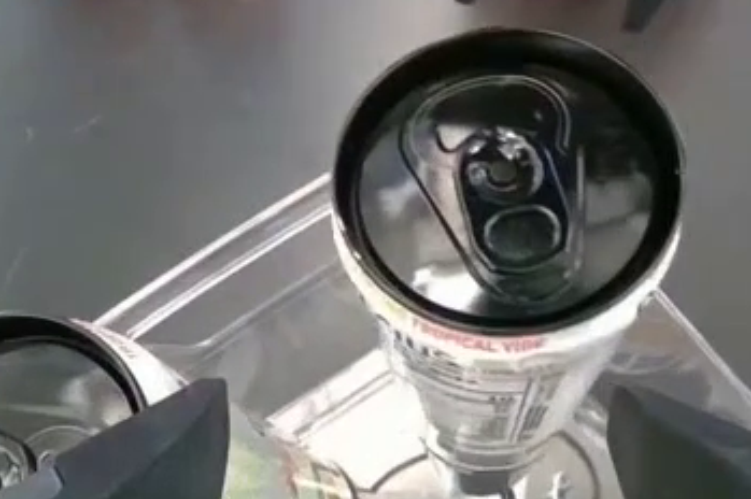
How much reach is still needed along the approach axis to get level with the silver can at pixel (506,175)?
1.0 cm.
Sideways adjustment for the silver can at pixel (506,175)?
Right: 1.3 cm.
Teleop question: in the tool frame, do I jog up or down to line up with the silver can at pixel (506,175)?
Up.
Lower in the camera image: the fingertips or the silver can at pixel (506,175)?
The fingertips.
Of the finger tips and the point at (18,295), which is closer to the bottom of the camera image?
The finger tips.
